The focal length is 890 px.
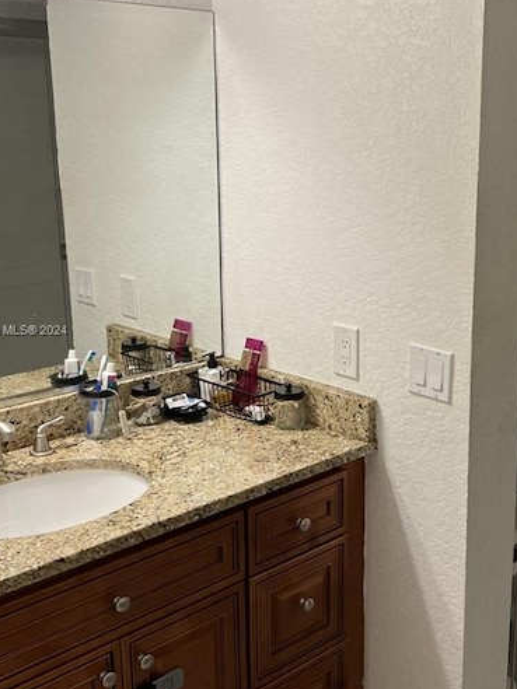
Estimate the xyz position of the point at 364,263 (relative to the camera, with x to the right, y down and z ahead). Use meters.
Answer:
(0.24, -0.18, 2.03)

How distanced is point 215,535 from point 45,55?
1.12 meters

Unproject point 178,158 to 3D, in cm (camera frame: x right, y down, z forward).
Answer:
(-20, -48, 232)

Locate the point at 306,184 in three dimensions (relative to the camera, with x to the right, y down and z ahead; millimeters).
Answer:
(114, -383, 2125)

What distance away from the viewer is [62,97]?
212 cm

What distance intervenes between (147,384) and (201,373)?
0.57 feet

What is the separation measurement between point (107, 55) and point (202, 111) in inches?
10.9

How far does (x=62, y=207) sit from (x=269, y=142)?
0.52 m

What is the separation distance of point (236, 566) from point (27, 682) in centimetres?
47

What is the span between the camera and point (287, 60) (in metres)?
2.11

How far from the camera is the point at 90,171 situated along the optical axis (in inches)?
86.3

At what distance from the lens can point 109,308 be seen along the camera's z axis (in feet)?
7.41

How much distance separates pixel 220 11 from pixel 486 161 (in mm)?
873

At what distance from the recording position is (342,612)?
7.11 ft

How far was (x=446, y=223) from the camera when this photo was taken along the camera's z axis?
6.04 feet

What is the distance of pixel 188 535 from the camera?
70.1 inches

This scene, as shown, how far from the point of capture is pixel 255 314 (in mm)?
2344

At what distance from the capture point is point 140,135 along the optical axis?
89.7 inches
